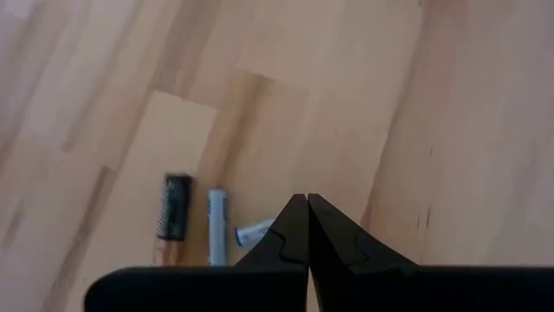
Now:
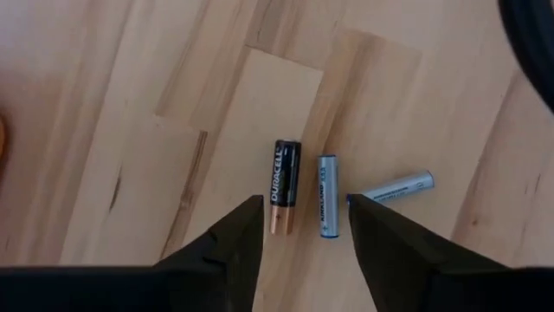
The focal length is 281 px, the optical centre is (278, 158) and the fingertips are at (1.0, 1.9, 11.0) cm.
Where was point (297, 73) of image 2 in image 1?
[194, 111]
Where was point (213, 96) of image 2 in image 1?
[116, 133]
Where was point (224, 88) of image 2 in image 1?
[127, 126]
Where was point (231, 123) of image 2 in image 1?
[131, 159]
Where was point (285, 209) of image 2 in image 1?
[171, 243]
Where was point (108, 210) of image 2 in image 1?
[4, 248]
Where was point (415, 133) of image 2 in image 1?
[305, 166]
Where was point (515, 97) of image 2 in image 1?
[398, 127]
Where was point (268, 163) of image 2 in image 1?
[159, 196]
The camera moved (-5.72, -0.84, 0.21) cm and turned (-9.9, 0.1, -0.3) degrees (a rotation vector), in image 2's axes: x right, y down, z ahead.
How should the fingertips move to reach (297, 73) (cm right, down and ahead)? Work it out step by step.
Match in image 1: (194, 111)
Lens distortion: small
With the camera's turn undone = (194, 111) rotated by (9.9, -0.1, 0.3) degrees = (190, 59)
Shift in x = 190 - 297 = -107 px
Pixels from centre = 190 - 278 = -88 px
Depth = (focal length * move right - pixels from centre * move ahead) / shift = (281 * (-5.72) - (-88) * 0.21) / (-107) = (-1607.32 - (-18.48)) / (-107) = -1588.84 / (-107) = 14.8 cm
Right of the camera = (x - centre x) * depth / focal length = (297 - 278) * 14.8 / 281 = 1.0 cm
Down from the camera = (y - centre y) * depth / focal length = (73 - 158) * 14.8 / 281 = -4.5 cm
Offset = (right, down, depth) - fingertips = (1.0, -4.5, 14.8) - (1.0, 1.9, 11.0) = (0.0, -6.4, 3.8) cm
Between the fingers? no
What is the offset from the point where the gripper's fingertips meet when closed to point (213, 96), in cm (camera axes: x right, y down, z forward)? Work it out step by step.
Match in image 1: (116, 133)
Lens distortion: small
With the camera's turn undone = (116, 133) rotated by (9.9, -0.1, 0.3) degrees = (111, 82)
Shift in x = 111 - 213 = -102 px
Pixels from centre = 111 - 278 = -167 px
Depth = (focal length * move right - pixels from centre * move ahead) / shift = (281 * (-5.72) - (-167) * 0.21) / (-102) = (-1607.32 - (-35.07)) / (-102) = -1572.25 / (-102) = 15.4 cm
Right of the camera = (x - centre x) * depth / focal length = (213 - 278) * 15.4 / 281 = -3.6 cm
Down from the camera = (y - centre y) * depth / focal length = (96 - 158) * 15.4 / 281 = -3.4 cm
Offset = (right, down, depth) - fingertips = (-3.6, -3.4, 15.4) - (1.0, 1.9, 11.0) = (-4.6, -5.3, 4.4) cm
Between the fingers? no
